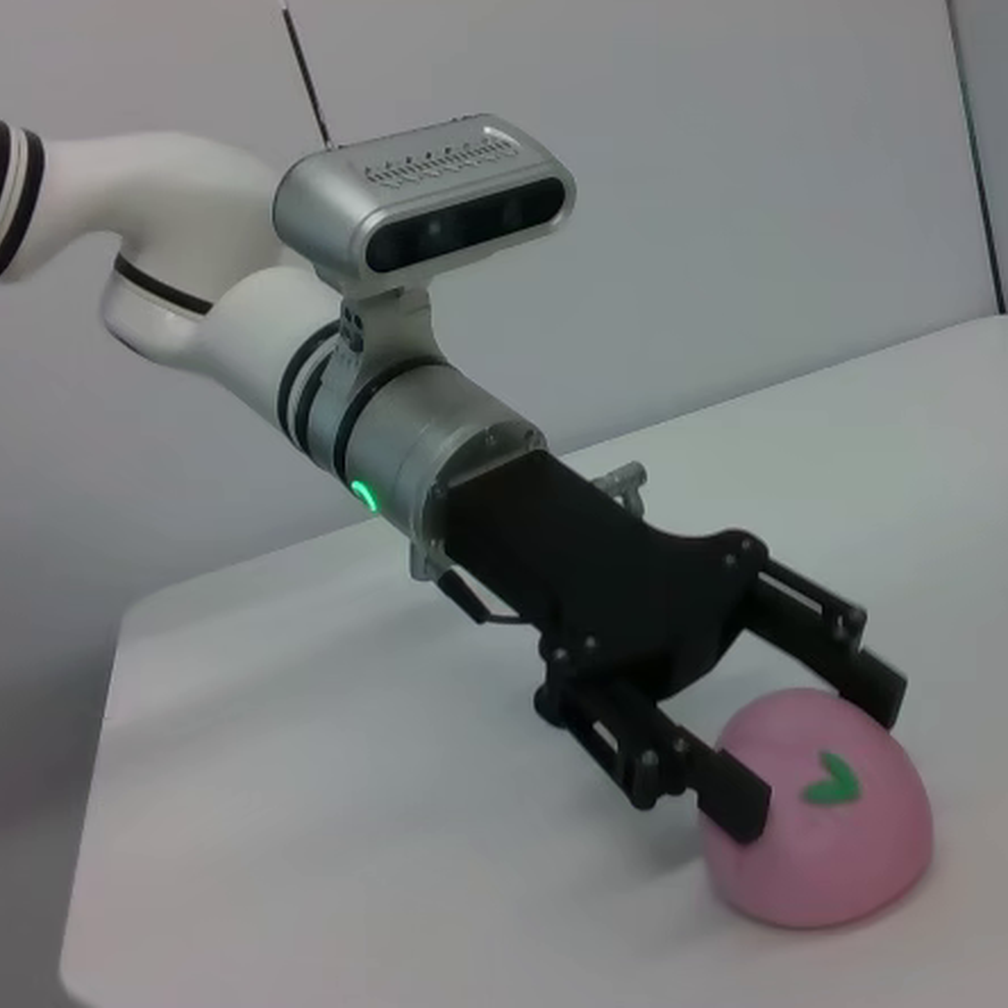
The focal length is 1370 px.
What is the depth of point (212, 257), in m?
0.509
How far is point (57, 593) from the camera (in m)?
0.805
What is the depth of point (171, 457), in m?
0.804
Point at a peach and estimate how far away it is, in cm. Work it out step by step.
Pixel: (820, 816)
Edge pixels: (816, 691), (816, 929)
Apparent size = 929 - 691 = 238 px
Physical size ~ 6.9 cm
Distance from the camera = focal length * physical size / apparent size = 1370 * 6.9 / 238 = 39.7 cm
